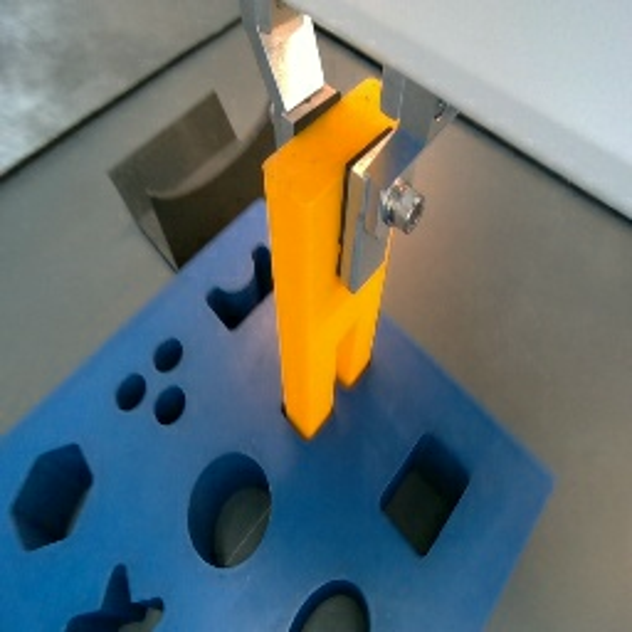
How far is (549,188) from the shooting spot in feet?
1.138

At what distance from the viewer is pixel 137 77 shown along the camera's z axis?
0.456 meters

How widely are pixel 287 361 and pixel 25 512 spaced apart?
16.5 cm

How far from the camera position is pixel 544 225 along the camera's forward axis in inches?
12.95

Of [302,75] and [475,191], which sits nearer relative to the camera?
[302,75]

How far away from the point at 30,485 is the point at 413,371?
221 mm

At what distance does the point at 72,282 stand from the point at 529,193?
41.0 cm

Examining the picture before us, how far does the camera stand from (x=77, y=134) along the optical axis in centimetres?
42.9

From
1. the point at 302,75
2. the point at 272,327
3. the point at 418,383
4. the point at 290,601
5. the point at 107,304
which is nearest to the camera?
the point at 302,75

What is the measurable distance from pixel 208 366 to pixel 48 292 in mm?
197

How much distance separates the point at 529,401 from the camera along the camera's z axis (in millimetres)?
263

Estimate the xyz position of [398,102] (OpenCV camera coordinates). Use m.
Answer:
(0.025, -0.045, 0.108)

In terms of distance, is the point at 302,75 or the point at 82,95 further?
the point at 82,95

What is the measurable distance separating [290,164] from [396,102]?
34 mm

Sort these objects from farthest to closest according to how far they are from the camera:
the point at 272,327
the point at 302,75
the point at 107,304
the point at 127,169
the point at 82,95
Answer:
1. the point at 82,95
2. the point at 127,169
3. the point at 107,304
4. the point at 272,327
5. the point at 302,75

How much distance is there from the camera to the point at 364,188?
0.362 ft

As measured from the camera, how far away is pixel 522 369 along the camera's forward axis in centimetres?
27.4

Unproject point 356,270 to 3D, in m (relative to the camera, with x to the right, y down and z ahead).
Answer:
(0.016, -0.012, 0.130)

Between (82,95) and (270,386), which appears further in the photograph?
(82,95)

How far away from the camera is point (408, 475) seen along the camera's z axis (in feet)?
0.810

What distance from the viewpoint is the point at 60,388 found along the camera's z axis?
0.233 metres

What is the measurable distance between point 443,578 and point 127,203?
33.3 cm

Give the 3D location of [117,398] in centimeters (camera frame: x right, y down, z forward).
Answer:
(-11.4, 3.6, 22.9)
